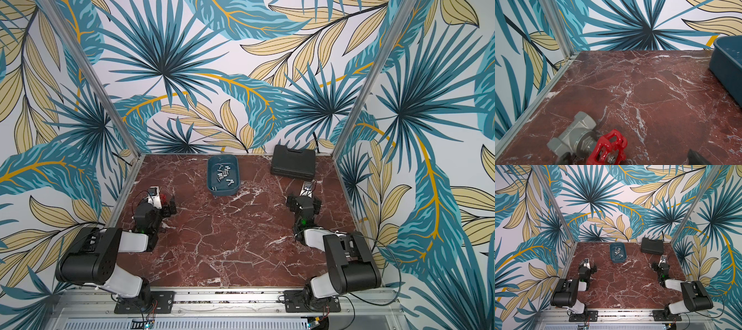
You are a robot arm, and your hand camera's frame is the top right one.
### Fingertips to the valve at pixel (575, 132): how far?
10.6 centimeters.

